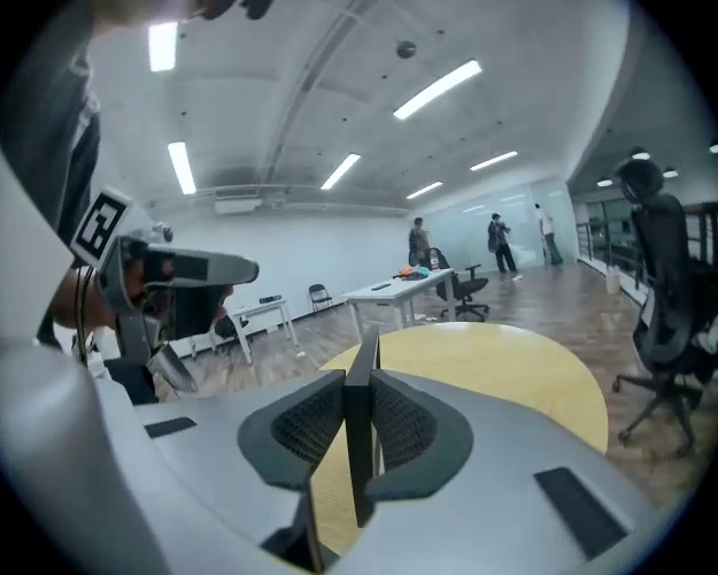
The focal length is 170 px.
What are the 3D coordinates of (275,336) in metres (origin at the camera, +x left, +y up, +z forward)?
(1.674, -0.980, 3.215)

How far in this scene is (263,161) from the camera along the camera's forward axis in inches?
105.85

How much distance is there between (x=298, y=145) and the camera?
2.793 metres

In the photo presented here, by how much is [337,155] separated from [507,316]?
4.523 m

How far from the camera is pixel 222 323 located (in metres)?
2.772

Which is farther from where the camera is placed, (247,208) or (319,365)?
(247,208)

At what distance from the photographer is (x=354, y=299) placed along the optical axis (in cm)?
134.7

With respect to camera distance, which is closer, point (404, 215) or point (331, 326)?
point (331, 326)

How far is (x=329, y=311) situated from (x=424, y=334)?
4197 millimetres

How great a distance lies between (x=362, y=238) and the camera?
546.0 centimetres

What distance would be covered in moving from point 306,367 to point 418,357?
179.6cm

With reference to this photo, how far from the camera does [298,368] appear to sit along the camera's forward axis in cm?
185.1

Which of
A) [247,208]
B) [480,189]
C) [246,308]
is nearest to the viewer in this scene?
[246,308]

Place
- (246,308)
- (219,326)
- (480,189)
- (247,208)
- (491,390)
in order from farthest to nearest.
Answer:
1. (480,189)
2. (247,208)
3. (219,326)
4. (246,308)
5. (491,390)

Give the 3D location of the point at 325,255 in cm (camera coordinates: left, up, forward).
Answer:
(93.8, 88.9, 478.5)

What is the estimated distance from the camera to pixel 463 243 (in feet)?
16.576

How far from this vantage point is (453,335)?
0.466 metres

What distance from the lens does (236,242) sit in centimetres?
354.0

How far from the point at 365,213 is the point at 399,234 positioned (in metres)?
1.581

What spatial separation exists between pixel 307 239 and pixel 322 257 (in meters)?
0.624

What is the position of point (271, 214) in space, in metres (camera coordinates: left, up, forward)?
(2.252, 1.879, 4.007)

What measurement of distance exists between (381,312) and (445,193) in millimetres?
4800

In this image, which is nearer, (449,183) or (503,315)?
(503,315)
